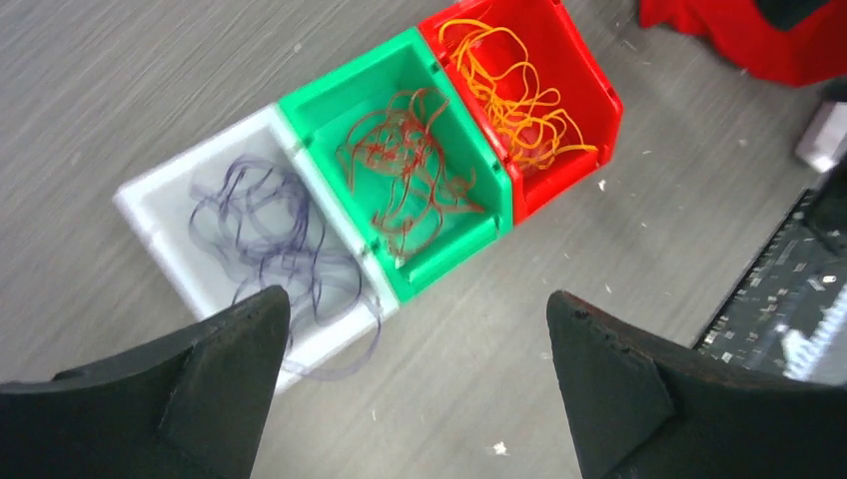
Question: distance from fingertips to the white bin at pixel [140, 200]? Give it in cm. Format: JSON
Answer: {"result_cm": 23.4}

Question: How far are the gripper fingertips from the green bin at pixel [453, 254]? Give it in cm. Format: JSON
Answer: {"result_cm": 21.5}

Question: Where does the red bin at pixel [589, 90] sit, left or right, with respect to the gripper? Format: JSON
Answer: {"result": "right"}

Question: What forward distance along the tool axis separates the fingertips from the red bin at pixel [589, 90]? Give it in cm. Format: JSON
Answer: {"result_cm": 25.2}

